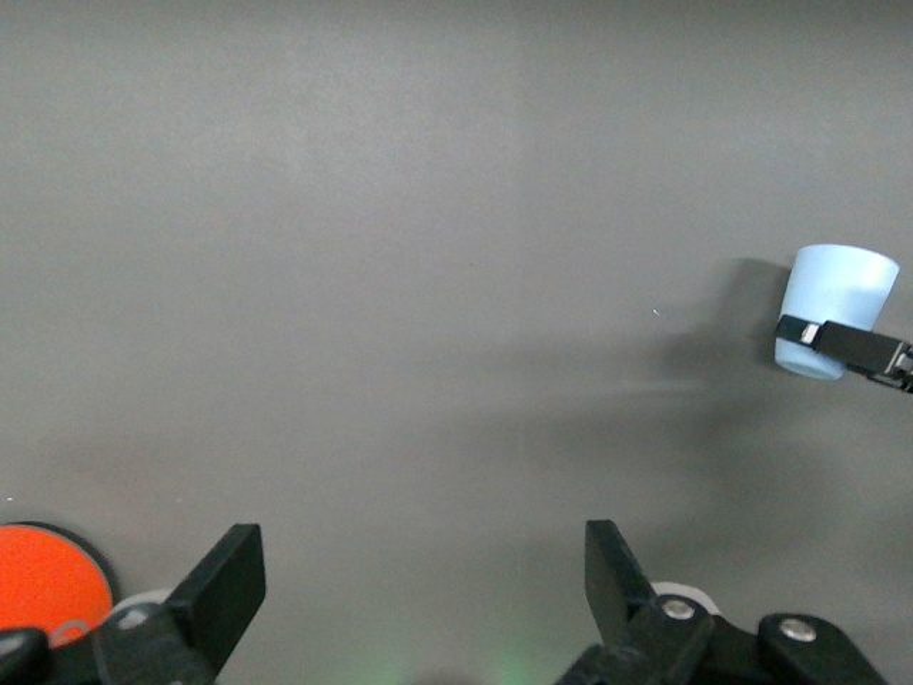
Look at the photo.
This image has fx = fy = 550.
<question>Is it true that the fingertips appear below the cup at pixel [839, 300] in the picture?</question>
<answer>Yes.</answer>
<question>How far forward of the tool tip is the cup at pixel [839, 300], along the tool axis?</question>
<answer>29.7 cm along the approach axis.</answer>
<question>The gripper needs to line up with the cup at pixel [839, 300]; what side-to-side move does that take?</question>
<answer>From here, 32.2 cm right.</answer>
